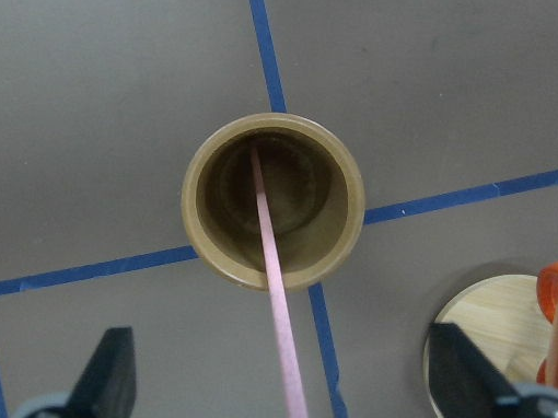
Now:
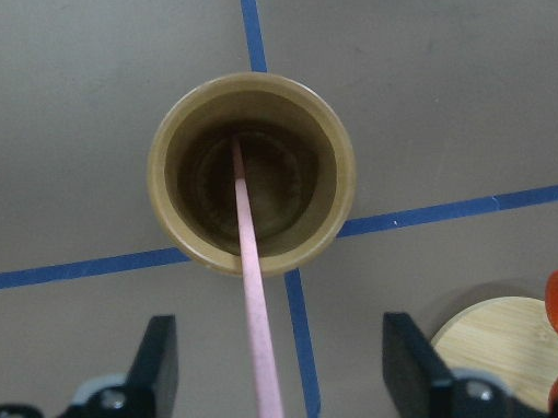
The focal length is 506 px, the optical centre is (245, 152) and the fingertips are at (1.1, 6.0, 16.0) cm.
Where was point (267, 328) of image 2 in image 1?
[292, 344]
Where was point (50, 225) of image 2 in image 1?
[88, 228]
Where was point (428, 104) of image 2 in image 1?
[432, 99]
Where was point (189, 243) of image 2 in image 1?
[221, 265]
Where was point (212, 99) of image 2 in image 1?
[235, 135]
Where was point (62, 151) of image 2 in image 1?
[93, 160]
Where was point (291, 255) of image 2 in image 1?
[312, 270]
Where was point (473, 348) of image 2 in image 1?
[475, 322]
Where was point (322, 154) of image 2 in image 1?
[333, 172]
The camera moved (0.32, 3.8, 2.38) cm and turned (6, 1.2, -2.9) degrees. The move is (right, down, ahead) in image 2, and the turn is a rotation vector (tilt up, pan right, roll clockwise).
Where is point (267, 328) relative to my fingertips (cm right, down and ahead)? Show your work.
In image 1: (292, 344)
Lens distortion: small
With the camera's turn undone = (292, 344) rotated by (-6, -1.2, 2.9) degrees = (272, 409)
Shift in y = 409 - 328 = 81 px
Pixels from centre = 409 - 152 = 257 px
Depth = (focal length · move down - pixels from centre · move ahead) / shift = (506 · 3.8 - 257 · 2.38) / 81 = (1922.8 - 611.66) / 81 = 1311.14 / 81 = 16.2 cm
Right of the camera = (x - centre x) · depth / focal length = (267 - 245) · 16.2 / 506 = 0.7 cm
Down from the camera = (y - centre y) · depth / focal length = (328 - 152) · 16.2 / 506 = 5.6 cm
From the fingertips = (right, down, depth) - fingertips = (0.7, 5.6, 16.2) - (1.1, 6.0, 16.0) = (-0.4, -0.4, 0.2) cm
Between the fingers? yes
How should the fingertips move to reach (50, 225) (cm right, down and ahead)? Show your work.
In image 1: (88, 228)
Lens distortion: small
With the camera's turn undone = (88, 228) rotated by (-6, -1.2, 2.9) degrees = (68, 275)
Shift in y = 275 - 225 = 50 px
Pixels from centre = 275 - 152 = 123 px
Depth = (focal length · move down - pixels from centre · move ahead) / shift = (506 · 3.8 - 123 · 2.38) / 50 = (1922.8 - 292.74) / 50 = 1630.06 / 50 = 32.6 cm
Right of the camera = (x - centre x) · depth / focal length = (50 - 245) · 32.6 / 506 = -12.6 cm
Down from the camera = (y - centre y) · depth / focal length = (225 - 152) · 32.6 / 506 = 4.7 cm
From the fingertips = (right, down, depth) - fingertips = (-12.6, 4.7, 32.6) - (1.1, 6.0, 16.0) = (-13.7, -1.3, 16.6) cm
Between the fingers? no
